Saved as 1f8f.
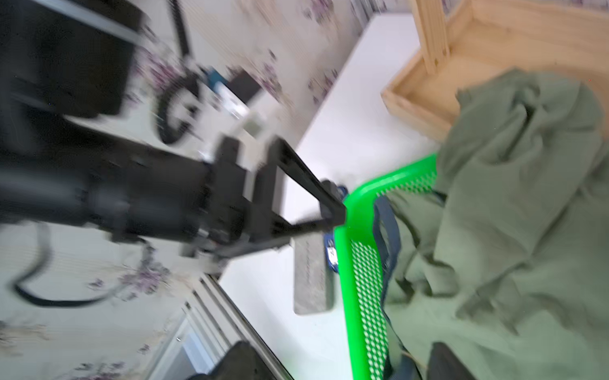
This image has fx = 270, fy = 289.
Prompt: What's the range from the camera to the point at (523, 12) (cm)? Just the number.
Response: 40.9

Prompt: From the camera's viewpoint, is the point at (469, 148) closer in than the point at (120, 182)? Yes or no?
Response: No.

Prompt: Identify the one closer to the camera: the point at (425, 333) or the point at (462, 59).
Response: point at (425, 333)

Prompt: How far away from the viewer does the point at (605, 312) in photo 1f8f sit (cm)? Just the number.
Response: 18.6

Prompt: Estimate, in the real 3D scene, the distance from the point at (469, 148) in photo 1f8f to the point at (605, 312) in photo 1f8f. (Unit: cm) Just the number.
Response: 18.1

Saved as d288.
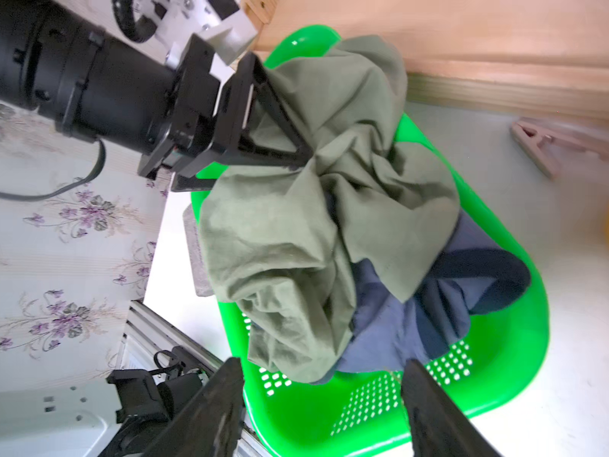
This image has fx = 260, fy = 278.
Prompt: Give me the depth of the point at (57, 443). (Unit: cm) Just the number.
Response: 26.3

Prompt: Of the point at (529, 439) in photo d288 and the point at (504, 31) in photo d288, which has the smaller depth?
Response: point at (529, 439) in photo d288

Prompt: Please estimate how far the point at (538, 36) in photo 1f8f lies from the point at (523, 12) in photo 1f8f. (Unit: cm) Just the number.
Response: 4.3

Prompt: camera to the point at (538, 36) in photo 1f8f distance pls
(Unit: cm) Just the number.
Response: 41.0

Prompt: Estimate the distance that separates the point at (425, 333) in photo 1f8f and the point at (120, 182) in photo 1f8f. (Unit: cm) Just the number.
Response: 26.3

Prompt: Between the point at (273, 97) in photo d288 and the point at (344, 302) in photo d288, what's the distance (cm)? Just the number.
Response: 15.0

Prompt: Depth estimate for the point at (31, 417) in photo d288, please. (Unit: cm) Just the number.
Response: 25.6

